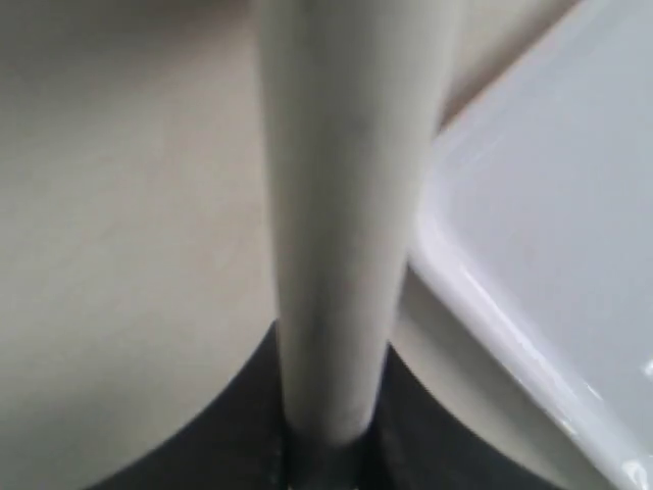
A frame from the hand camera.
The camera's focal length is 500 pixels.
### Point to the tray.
551,234

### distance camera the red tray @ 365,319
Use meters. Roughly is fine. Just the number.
Not found.

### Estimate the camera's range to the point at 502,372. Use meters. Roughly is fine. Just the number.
0.19

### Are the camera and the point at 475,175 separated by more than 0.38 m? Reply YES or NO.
NO.

